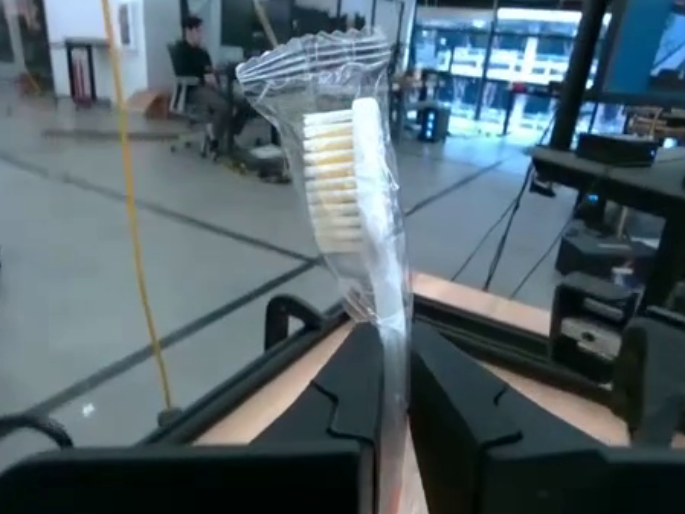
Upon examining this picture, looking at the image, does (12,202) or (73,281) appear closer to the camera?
(73,281)

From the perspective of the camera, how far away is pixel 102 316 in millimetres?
2139

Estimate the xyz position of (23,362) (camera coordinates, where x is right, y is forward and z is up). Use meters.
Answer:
(-1.173, 1.810, -0.387)

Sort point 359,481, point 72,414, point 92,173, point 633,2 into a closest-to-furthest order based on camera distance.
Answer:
point 359,481 → point 633,2 → point 72,414 → point 92,173

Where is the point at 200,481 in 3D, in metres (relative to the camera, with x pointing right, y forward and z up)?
(-0.010, 0.036, -0.016)

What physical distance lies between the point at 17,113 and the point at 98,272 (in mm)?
4032

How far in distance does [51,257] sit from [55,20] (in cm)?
407.4

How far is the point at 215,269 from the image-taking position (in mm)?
2639

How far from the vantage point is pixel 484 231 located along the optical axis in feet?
11.622

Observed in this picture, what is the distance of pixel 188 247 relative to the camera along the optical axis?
288.2cm

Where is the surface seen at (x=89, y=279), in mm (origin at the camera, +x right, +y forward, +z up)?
(-1239, 2413, -112)

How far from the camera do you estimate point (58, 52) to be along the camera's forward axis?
5.481m

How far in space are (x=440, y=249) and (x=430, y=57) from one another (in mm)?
2818

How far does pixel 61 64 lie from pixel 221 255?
4.285 metres

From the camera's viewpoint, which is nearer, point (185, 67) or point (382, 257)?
point (382, 257)

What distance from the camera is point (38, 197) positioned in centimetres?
341.6

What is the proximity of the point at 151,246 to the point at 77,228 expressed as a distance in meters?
0.554

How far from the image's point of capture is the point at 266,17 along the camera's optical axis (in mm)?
4111

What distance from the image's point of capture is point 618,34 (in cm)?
88.1

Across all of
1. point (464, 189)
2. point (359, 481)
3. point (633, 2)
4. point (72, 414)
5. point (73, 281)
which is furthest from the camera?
point (464, 189)

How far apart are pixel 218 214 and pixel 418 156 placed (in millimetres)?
2562

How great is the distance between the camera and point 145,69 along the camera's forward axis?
5447 mm

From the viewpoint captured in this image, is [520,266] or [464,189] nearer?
[520,266]
